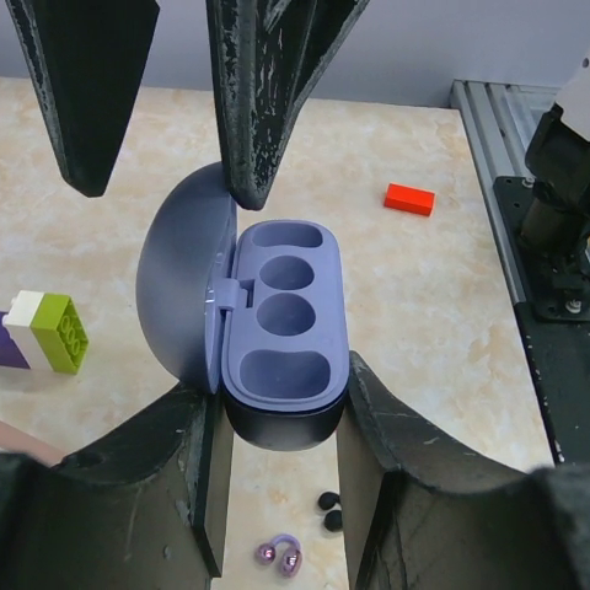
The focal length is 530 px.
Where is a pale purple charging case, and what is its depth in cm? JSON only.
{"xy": [240, 298], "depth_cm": 12.1}
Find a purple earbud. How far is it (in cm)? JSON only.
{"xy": [290, 564], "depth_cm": 34.3}
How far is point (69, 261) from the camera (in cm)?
50.3
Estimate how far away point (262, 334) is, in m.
0.114
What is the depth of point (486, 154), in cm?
63.8
